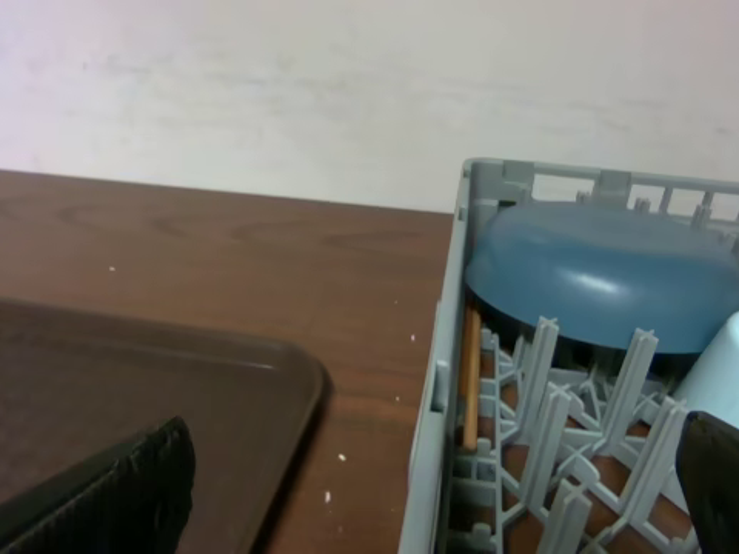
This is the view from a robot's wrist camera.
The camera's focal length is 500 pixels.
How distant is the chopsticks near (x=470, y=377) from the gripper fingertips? The gap from the gripper tips to the chopsticks near (x=470, y=377) is around 23.7 centimetres.
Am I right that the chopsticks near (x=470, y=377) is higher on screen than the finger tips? Yes.
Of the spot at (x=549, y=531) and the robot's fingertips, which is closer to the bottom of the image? The spot at (x=549, y=531) is closer to the bottom edge than the robot's fingertips.
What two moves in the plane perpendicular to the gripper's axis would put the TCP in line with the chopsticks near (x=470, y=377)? In gripper coordinates, pointing the fingers straight at the chopsticks near (x=470, y=377) calls for a shift of 2.9 centimetres to the right and 12.6 centimetres down.
